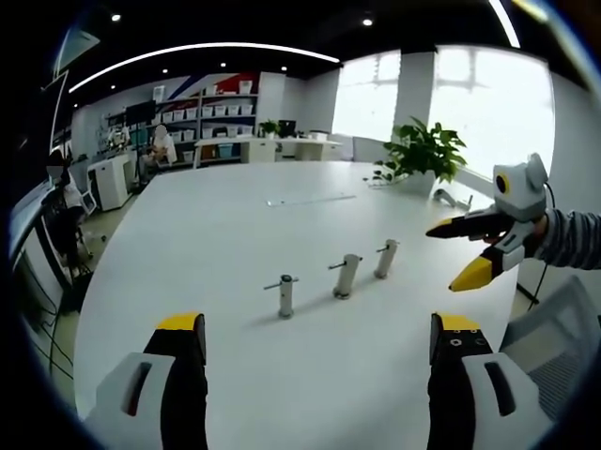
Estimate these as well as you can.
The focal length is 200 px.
Give the depth of pixel column 148, row 223 relative to the camera. A rough figure will do. -> 0.4 metres
What's the distance from my viewpoint to pixel column 287, row 121? A rough figure will do. -> 3.4 metres
Which one is closer to the lens, pixel column 293, row 144 or pixel column 266, row 186, in this image? -> pixel column 266, row 186
Of pixel column 373, row 114 and pixel column 249, row 149, which has the smaller depth? -> pixel column 249, row 149
Give the 3D distance separating pixel column 249, row 149 and pixel column 266, row 186. A rough figure will do. -> 2.3 metres
Report the depth value at pixel column 420, row 112. A rough figure will do. -> 2.2 metres
How far is pixel column 373, row 114 located from pixel column 287, row 121? A rough figure will do. -> 1.6 metres
distance from pixel column 420, row 112 to pixel column 293, row 144? A rough figure will do. -> 2.9 metres
